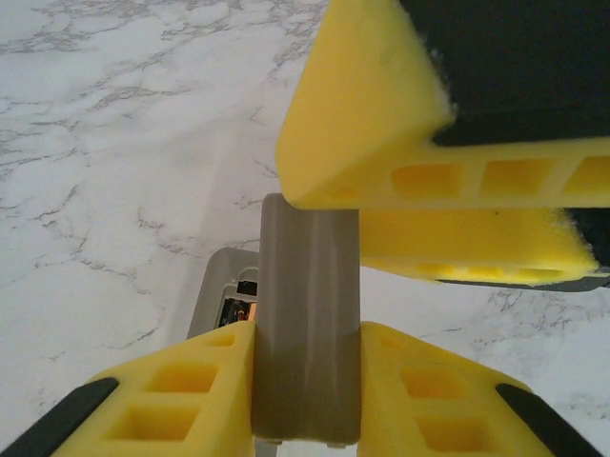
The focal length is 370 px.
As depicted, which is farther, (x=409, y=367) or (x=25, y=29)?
(x=25, y=29)

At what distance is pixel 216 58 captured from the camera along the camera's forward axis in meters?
0.281

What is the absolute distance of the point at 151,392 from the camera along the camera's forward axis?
0.061m

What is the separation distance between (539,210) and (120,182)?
21.5 cm

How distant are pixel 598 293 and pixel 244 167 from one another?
0.226 meters

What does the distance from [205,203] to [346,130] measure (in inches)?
7.08

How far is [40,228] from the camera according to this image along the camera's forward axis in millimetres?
204

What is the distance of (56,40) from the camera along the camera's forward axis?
27.3 centimetres

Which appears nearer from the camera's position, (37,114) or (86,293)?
(86,293)

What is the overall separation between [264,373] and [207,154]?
7.21 inches

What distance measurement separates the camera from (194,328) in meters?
0.171

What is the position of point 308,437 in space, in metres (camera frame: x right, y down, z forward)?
(0.001, 0.044, 0.078)

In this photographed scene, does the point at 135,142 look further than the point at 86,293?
Yes

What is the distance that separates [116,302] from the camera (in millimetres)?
189

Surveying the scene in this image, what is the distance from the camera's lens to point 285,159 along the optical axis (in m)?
0.073

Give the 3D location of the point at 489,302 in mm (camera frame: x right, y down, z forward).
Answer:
(105, 43, 210)

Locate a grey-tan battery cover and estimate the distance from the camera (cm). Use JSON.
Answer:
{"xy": [307, 287], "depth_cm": 8.5}

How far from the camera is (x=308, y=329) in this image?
0.272 feet

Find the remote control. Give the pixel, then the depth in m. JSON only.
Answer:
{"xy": [220, 276], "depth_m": 0.181}
